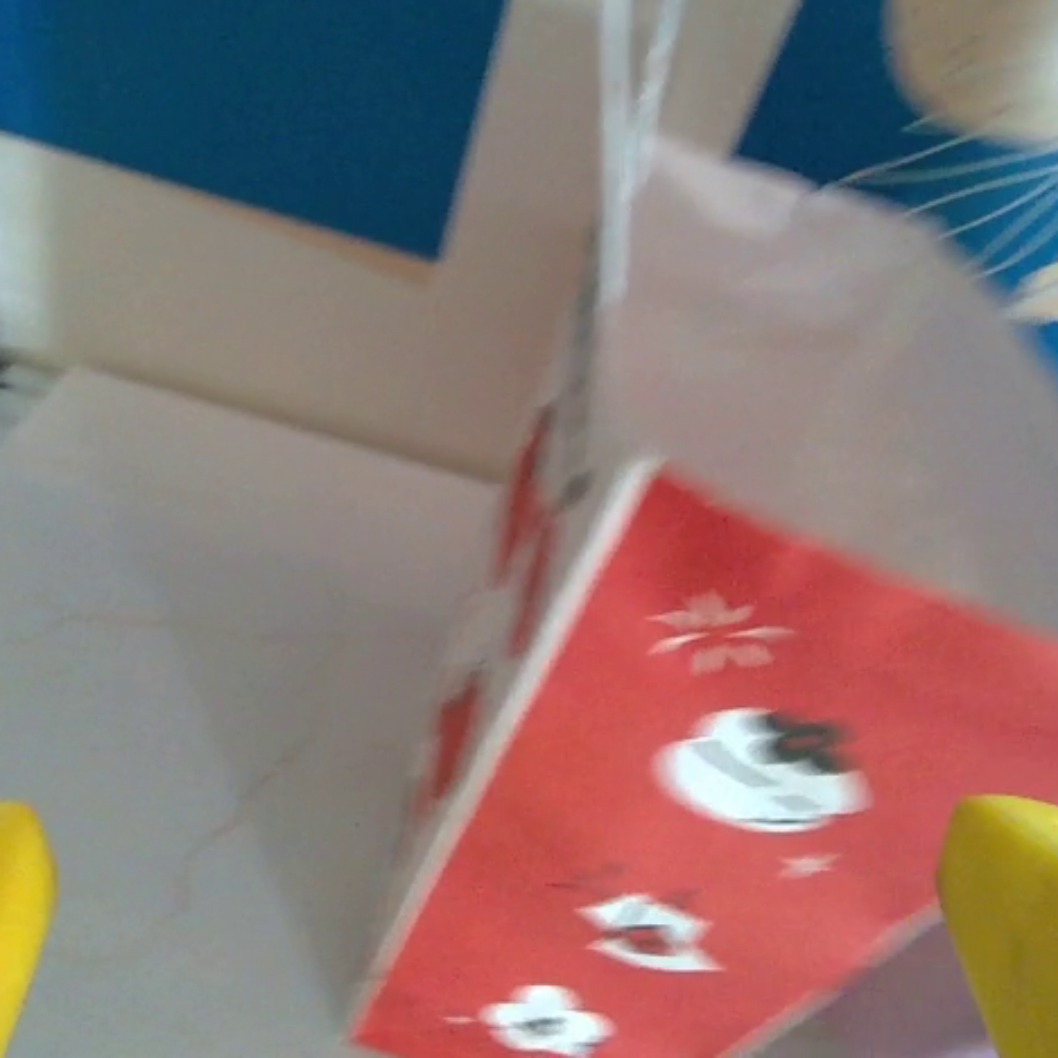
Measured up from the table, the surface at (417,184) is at 16.6 centimeters.
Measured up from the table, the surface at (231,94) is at 18.3 centimeters.
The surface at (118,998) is 0.0 centimeters above the table.
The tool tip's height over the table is 26.0 centimeters.
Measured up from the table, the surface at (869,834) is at 19.4 centimeters.
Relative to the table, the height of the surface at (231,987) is 0.0 centimeters.
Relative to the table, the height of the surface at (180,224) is 10.6 centimeters.
